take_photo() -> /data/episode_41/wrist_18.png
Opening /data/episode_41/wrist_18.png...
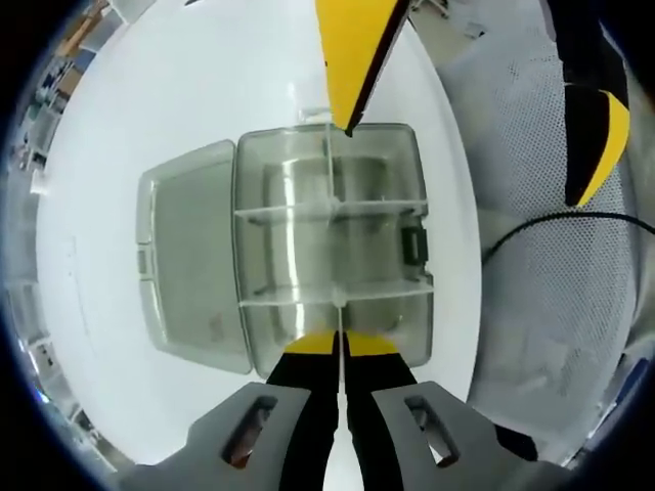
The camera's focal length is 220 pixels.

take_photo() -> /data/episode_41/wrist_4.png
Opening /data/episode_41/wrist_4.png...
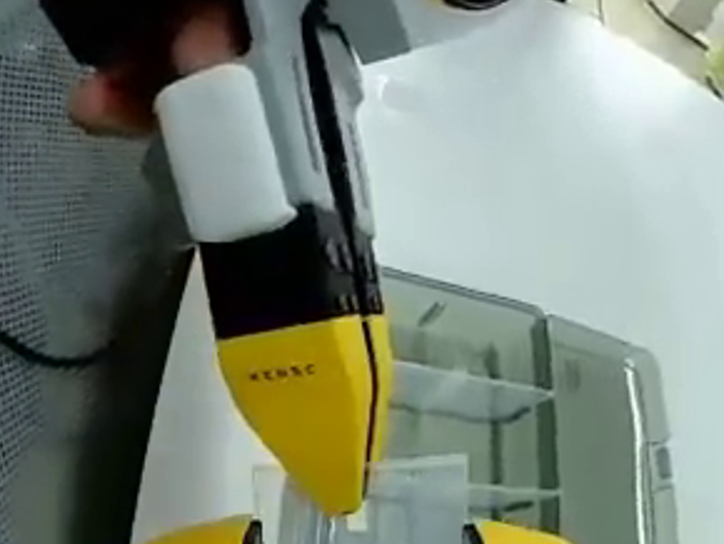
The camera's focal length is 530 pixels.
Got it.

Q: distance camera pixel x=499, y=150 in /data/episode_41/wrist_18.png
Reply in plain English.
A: Around 16.5 cm.
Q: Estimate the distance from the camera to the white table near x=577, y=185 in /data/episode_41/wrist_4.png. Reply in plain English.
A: Roughly 45.0 cm.
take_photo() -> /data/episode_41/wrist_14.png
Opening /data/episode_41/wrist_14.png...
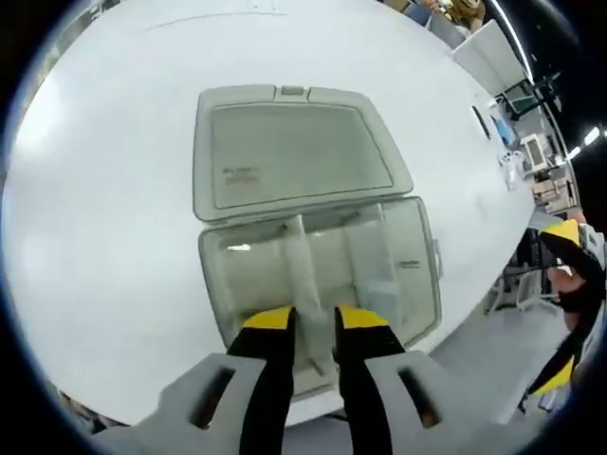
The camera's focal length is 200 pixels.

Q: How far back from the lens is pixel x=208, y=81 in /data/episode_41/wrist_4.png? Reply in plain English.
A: It's roughly 8.5 cm from the lens.
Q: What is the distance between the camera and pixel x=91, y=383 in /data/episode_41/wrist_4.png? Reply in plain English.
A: That's 24.0 cm.
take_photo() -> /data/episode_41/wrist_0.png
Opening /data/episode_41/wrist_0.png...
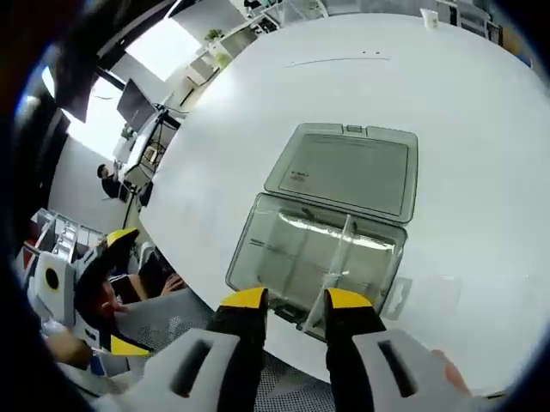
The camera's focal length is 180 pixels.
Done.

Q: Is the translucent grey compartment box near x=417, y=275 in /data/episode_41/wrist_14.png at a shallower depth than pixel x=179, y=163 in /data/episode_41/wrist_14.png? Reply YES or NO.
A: NO
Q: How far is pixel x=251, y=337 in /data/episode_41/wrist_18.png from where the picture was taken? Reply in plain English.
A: The camera is 12.6 cm from pixel x=251, y=337 in /data/episode_41/wrist_18.png.
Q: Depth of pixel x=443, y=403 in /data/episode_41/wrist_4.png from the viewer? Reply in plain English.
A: It's roughly 27.5 cm from the lens.
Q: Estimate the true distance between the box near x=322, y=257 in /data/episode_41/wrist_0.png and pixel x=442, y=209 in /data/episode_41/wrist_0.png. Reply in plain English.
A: Just about 15.1 cm.
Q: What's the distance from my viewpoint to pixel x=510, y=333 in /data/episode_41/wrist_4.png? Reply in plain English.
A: Roughly 30.3 cm.
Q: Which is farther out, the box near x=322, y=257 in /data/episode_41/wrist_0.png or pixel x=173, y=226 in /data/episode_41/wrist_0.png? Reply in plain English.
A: It's pixel x=173, y=226 in /data/episode_41/wrist_0.png.
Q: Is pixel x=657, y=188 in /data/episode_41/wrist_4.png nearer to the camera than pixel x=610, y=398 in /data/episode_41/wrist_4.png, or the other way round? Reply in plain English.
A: Pixel x=610, y=398 in /data/episode_41/wrist_4.png, by the look of it.
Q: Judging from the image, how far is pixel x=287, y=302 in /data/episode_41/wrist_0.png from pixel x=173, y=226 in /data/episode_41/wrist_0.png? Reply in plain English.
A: Looks like 33.3 cm.
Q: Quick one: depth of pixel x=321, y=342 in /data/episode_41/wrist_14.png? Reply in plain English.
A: Close to 14.4 cm.
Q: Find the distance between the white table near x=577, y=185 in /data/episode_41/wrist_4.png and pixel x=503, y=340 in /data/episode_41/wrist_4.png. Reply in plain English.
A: It's about 21.7 cm.
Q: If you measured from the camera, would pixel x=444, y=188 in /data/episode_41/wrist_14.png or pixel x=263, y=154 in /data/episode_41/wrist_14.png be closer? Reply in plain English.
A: Pixel x=263, y=154 in /data/episode_41/wrist_14.png, I think.
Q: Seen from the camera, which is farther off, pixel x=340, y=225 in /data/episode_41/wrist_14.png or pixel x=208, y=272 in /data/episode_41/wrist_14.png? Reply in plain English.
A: Pixel x=340, y=225 in /data/episode_41/wrist_14.png is deeper.
